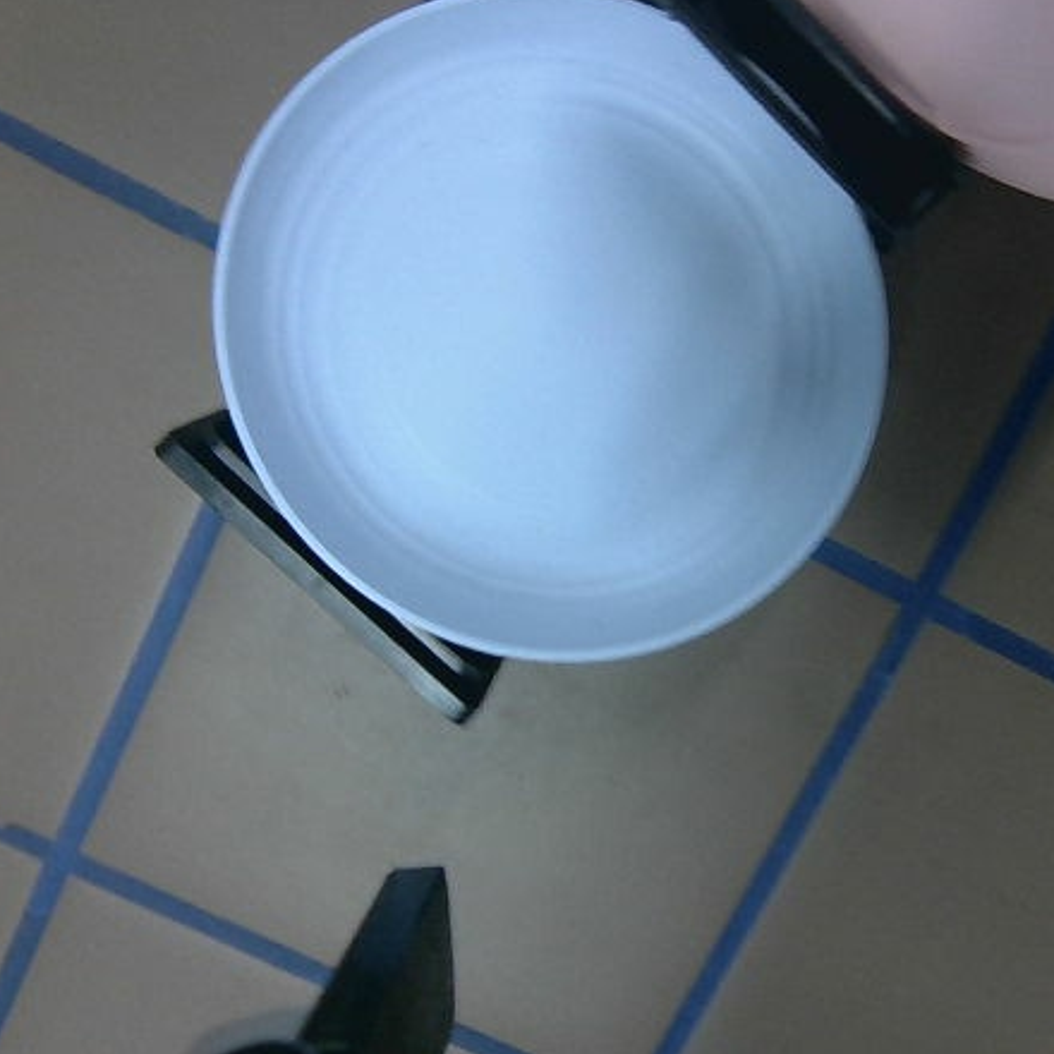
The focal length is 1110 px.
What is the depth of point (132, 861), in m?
0.42
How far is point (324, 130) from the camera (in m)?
0.33
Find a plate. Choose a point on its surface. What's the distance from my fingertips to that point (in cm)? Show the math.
Where the fingertips would meet: pixel (782, 886), depth ≈ 16.0 cm
Plate: pixel (554, 310), depth ≈ 36.7 cm
Forward = object depth - fingertip depth = 36.7 - 16.0 = 20.7 cm
Right of the fingertips ≈ -5.9 cm
Down from the fingertips ≈ -11.6 cm
Straight-line distance = √(forward² + right² + down²) = √(20.7² + (-5.9)² + (-11.6)²) = 24.5 cm
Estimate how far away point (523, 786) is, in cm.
42.5
